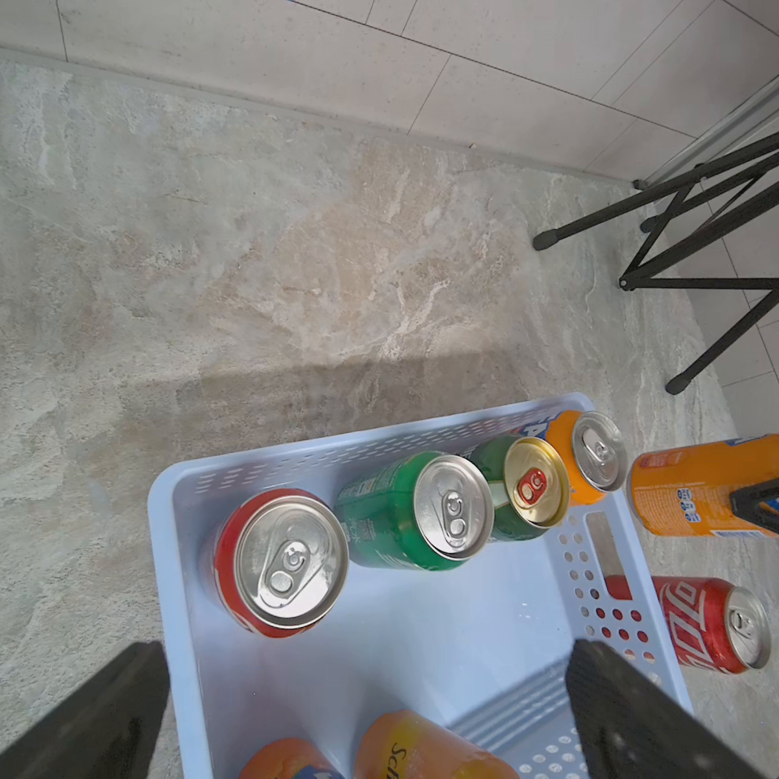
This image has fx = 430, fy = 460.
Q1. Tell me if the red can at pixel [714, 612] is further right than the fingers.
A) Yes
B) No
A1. A) Yes

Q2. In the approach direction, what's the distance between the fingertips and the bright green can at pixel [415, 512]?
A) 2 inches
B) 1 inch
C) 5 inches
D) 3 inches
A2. C) 5 inches

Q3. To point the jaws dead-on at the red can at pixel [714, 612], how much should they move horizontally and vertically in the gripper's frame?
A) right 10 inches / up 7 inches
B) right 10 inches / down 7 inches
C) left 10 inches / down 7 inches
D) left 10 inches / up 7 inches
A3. B) right 10 inches / down 7 inches

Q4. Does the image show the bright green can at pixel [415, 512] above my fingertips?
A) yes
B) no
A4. A) yes

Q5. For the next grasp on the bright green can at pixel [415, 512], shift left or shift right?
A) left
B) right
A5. B) right

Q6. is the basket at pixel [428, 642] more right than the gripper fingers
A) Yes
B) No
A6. A) Yes

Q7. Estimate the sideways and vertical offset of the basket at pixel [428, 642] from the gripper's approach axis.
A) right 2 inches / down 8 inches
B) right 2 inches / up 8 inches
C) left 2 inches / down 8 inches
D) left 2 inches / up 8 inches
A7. A) right 2 inches / down 8 inches

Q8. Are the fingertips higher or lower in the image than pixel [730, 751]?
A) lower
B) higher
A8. B) higher

